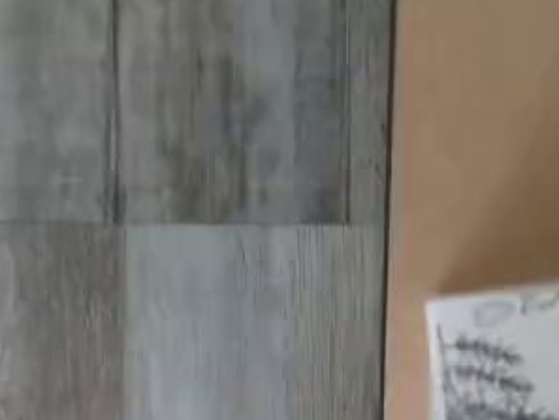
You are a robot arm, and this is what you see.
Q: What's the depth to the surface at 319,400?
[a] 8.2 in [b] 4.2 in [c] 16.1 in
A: [c]
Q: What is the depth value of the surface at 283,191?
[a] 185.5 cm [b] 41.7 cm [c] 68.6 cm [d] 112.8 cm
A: [b]
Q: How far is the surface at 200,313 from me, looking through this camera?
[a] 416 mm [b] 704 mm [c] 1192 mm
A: [a]
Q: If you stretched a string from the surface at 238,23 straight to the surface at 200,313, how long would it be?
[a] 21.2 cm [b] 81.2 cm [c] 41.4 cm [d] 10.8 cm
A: [d]
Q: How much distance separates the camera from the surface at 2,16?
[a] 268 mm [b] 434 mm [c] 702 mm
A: [b]
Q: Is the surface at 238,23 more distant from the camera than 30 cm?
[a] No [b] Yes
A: [b]
